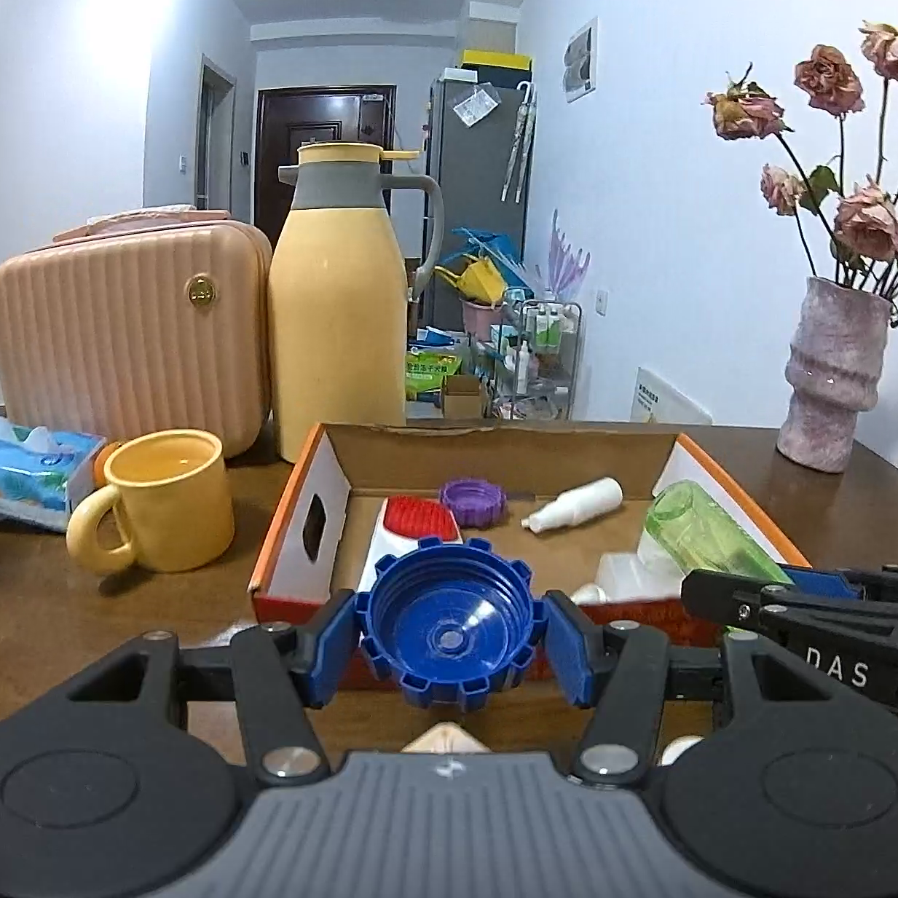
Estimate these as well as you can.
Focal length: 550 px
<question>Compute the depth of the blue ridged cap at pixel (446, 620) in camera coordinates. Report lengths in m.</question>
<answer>0.152 m</answer>
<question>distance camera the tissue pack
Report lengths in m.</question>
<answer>0.355 m</answer>
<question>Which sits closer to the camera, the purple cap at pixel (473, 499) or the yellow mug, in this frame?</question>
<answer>the yellow mug</answer>
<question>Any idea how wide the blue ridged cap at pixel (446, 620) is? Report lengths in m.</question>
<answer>0.048 m</answer>
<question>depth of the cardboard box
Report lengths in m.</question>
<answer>0.355 m</answer>
